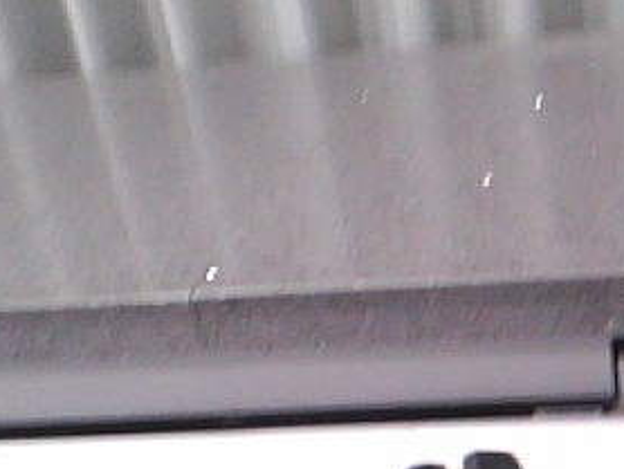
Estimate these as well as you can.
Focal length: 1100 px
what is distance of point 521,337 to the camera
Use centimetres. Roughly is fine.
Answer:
59 cm
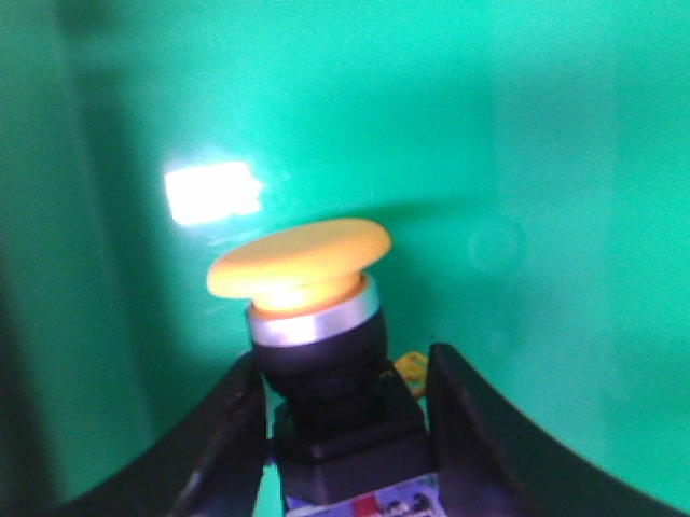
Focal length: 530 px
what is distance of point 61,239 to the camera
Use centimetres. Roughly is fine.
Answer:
13 cm
